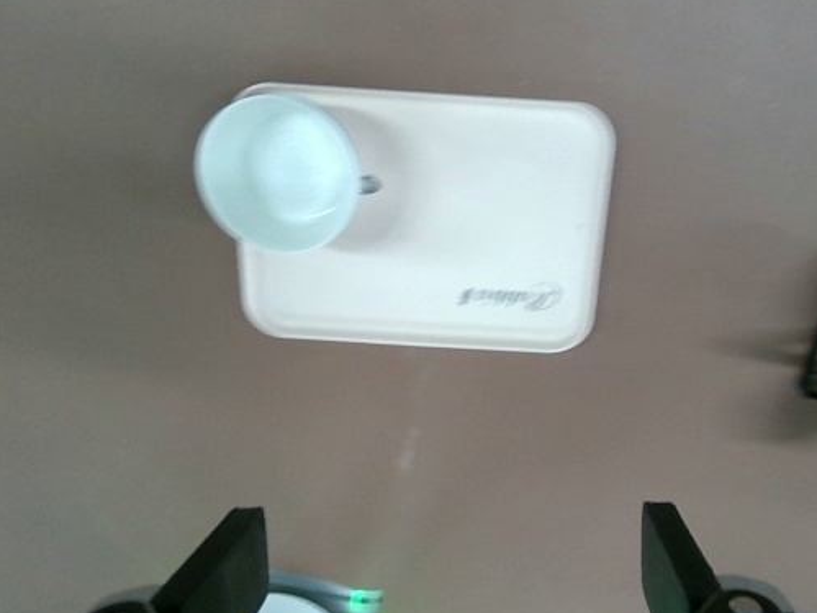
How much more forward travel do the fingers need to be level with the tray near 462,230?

38.2 centimetres

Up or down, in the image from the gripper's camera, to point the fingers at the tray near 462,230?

up

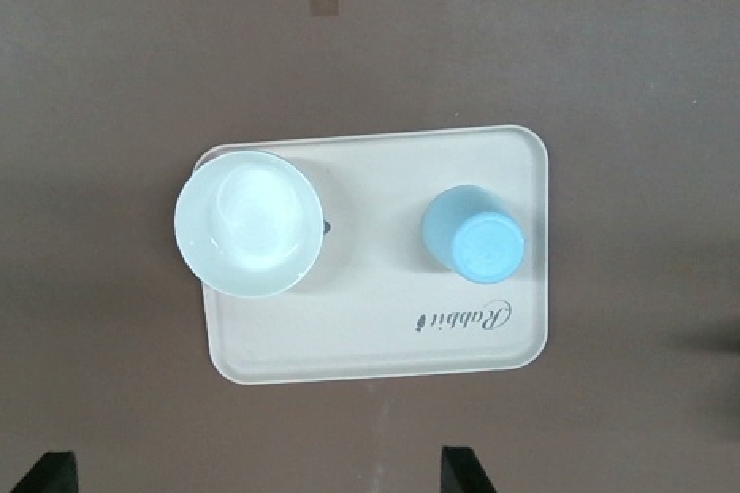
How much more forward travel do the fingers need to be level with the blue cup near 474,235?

29.2 centimetres

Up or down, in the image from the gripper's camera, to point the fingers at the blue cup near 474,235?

up

